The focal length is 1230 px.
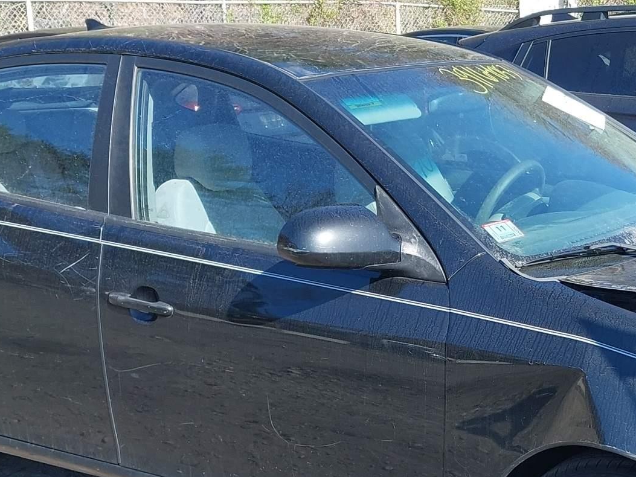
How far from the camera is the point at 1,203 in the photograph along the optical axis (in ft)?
15.1

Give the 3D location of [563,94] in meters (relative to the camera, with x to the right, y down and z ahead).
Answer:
(0.97, -0.57, 4.87)

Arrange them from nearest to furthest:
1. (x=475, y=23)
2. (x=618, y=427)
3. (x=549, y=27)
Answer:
1. (x=618, y=427)
2. (x=549, y=27)
3. (x=475, y=23)

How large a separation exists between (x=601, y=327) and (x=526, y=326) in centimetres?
21

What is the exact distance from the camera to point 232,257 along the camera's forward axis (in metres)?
3.96

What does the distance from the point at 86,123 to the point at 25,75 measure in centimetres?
44

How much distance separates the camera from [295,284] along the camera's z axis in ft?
12.5

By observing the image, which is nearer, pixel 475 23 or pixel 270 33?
pixel 270 33

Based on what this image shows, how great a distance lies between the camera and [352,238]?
11.5ft

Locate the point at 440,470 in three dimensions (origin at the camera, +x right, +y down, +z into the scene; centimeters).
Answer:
(36, 68, 358)

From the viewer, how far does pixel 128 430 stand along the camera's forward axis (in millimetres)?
4290

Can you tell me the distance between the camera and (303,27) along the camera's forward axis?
4.82 m

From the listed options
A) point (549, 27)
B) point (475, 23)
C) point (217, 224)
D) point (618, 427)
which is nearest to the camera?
point (618, 427)

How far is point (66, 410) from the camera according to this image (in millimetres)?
4468

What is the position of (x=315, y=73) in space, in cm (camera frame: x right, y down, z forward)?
(0, -53, 413)

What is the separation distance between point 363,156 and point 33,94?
149 centimetres

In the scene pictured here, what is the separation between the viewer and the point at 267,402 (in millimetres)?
3897

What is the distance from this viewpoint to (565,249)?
12.3ft

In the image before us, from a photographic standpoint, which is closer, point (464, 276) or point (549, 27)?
point (464, 276)

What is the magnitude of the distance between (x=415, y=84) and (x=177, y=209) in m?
0.92

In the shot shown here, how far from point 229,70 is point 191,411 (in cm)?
113

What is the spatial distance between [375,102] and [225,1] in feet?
48.5
